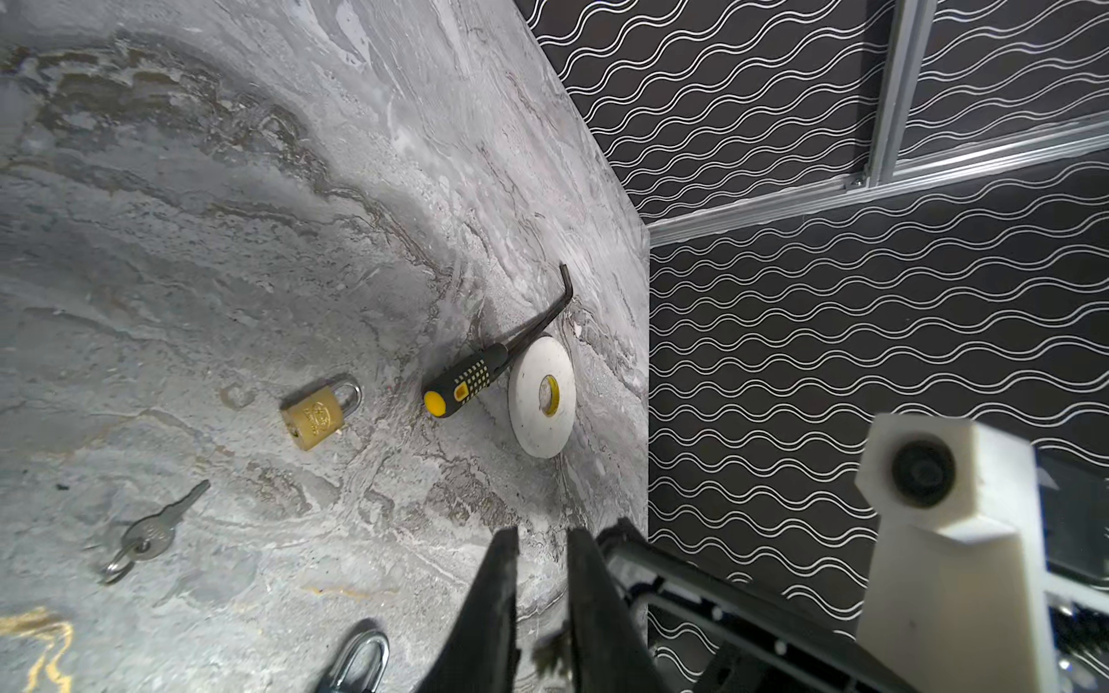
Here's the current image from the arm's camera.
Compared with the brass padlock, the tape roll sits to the right in the photo.
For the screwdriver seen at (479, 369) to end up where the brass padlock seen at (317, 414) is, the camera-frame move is 73 mm left, 14 mm down and 92 mm back.
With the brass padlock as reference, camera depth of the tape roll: farther.
